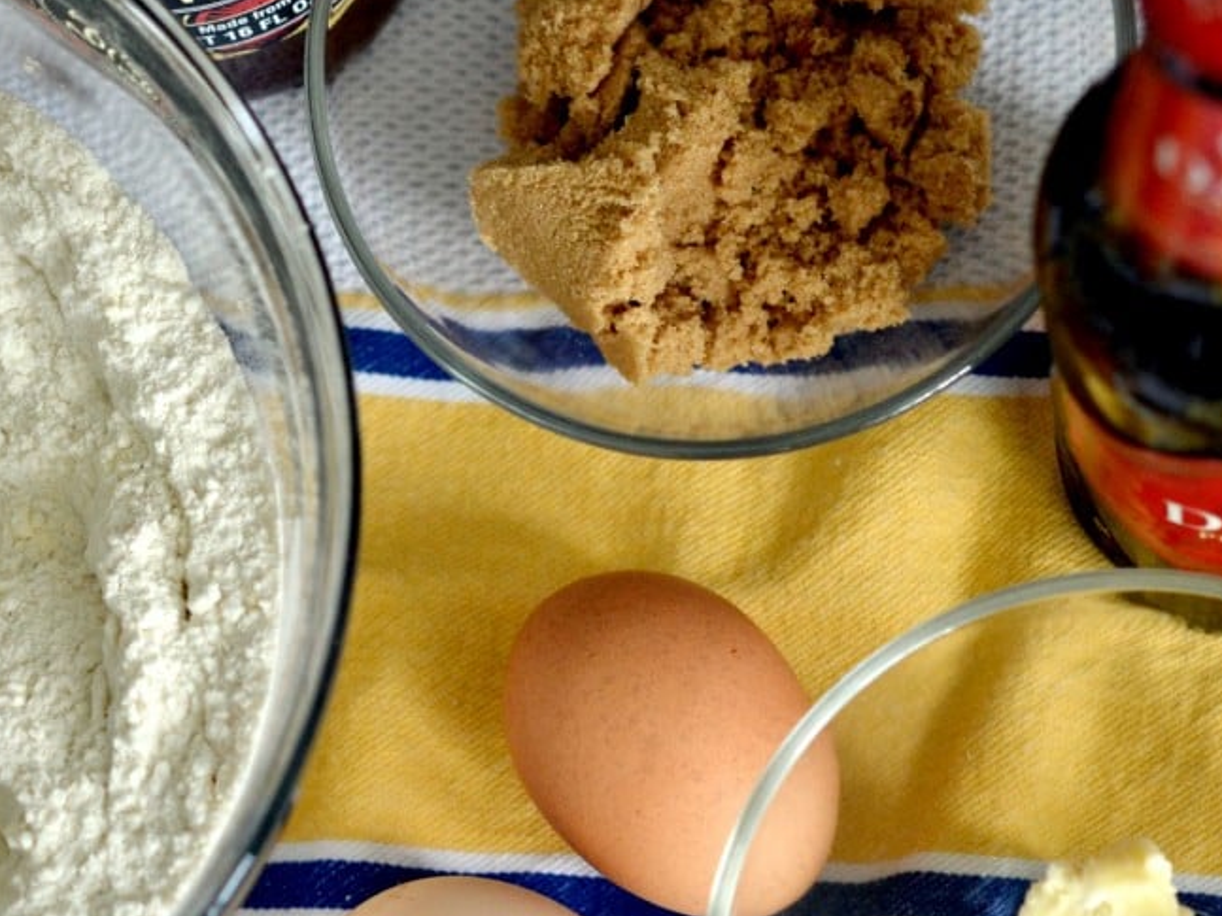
Do you know how wide the brown egg located at 665,741 is in centimeters? A rough figure will do. Leave out the unit.
Answer: 4
Give the depth of the brown egg located at 665,741 relative to the camera. [centimeters] A rough figure will do. Leave out the unit.
Answer: 44
